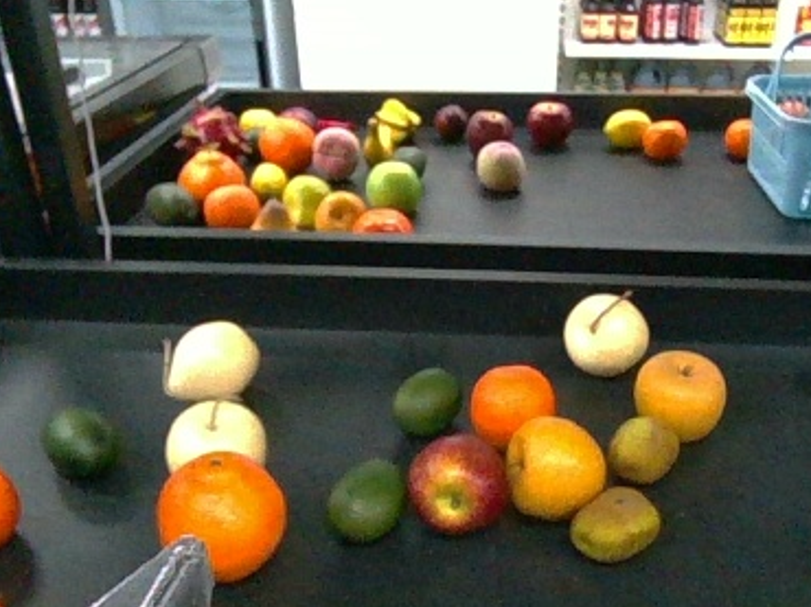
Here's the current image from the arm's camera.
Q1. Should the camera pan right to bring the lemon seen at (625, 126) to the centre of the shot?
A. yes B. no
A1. A

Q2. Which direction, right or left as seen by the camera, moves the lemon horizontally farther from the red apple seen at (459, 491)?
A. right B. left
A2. A

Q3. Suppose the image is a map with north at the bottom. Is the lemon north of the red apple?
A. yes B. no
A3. B

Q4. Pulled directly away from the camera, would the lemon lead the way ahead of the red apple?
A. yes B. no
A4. A

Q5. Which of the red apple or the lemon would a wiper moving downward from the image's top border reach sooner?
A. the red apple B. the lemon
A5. B

